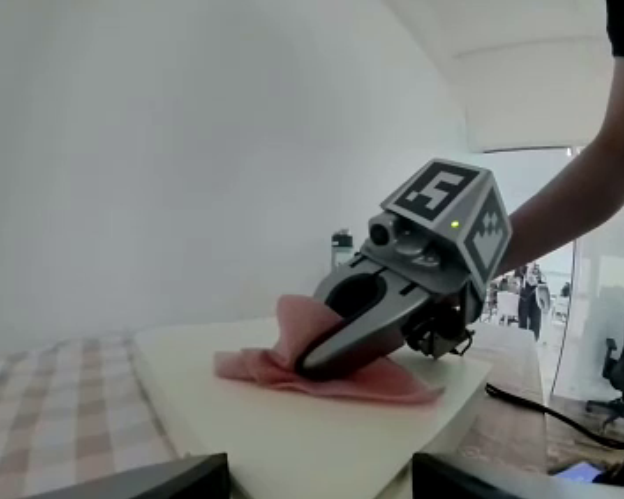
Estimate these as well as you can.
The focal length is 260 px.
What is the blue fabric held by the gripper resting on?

The fabric is pink; a pale board.

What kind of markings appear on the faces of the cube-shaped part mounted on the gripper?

The faces bear black and white square fiducial-style markers.

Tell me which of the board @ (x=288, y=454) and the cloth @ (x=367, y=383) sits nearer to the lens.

Looks like the board.

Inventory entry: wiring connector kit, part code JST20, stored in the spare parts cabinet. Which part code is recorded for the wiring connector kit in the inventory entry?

The part code recorded for the wiring connector kit is JST20.

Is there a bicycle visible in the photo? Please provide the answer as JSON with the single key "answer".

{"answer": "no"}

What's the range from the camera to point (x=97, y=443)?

About 146 mm from the camera.

